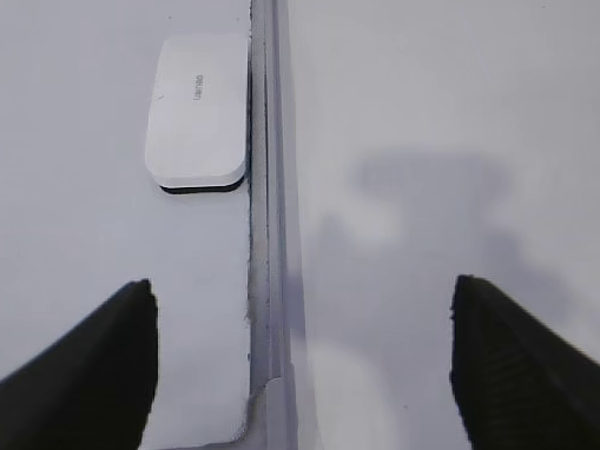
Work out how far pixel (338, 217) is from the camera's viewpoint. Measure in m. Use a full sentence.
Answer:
Seen from the camera, pixel (338, 217) lies at a depth of 0.367 metres.
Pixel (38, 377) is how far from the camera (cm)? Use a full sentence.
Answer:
The z-distance from the camera to pixel (38, 377) is 8.4 centimetres.
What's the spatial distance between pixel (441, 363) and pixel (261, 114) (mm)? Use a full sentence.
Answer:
In the real scene, pixel (441, 363) and pixel (261, 114) are separated by 204 millimetres, point to point.
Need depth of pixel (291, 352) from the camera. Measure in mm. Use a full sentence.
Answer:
The z-distance from the camera to pixel (291, 352) is 320 millimetres.
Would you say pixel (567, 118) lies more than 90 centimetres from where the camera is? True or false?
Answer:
False.
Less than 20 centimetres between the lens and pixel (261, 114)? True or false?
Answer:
False.
